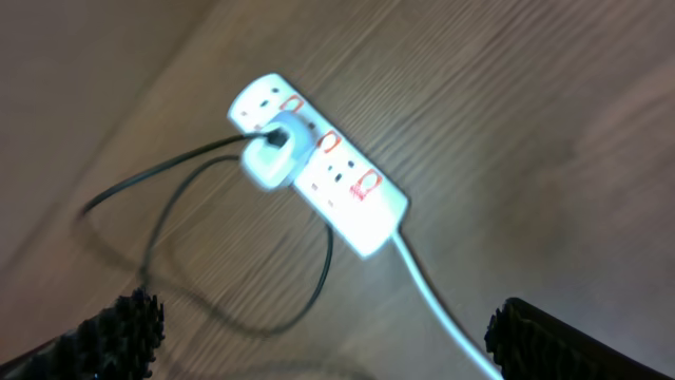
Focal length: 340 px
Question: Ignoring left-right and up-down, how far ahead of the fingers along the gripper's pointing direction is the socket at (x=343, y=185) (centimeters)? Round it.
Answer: About 22 centimeters

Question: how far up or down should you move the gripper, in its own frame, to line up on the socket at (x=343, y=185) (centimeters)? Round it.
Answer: 6 centimeters down

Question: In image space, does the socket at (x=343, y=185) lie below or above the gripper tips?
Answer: Above

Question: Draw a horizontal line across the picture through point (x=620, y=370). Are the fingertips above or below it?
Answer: Above

